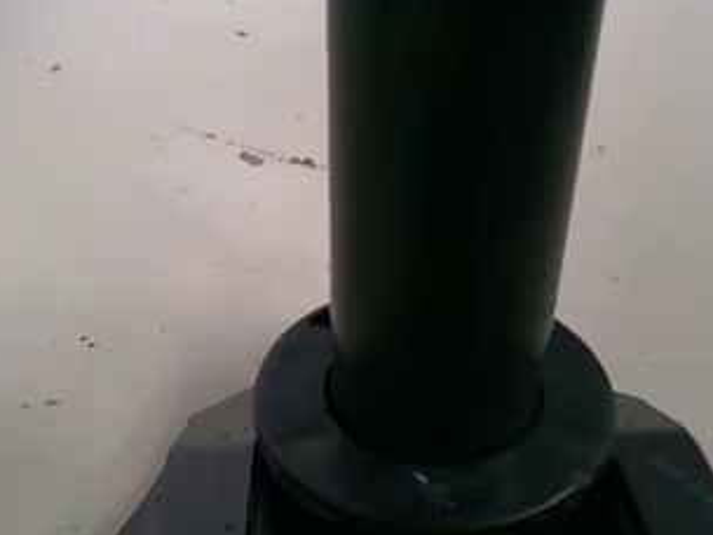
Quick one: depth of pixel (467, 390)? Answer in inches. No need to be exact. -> Around 3 in
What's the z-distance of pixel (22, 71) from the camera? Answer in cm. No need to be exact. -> Around 16 cm
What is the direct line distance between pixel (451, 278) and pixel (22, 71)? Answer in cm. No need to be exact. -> Around 12 cm
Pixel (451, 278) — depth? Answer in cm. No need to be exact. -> Around 6 cm
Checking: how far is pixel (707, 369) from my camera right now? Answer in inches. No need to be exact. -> Around 4 in
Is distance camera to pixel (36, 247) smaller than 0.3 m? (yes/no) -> Yes
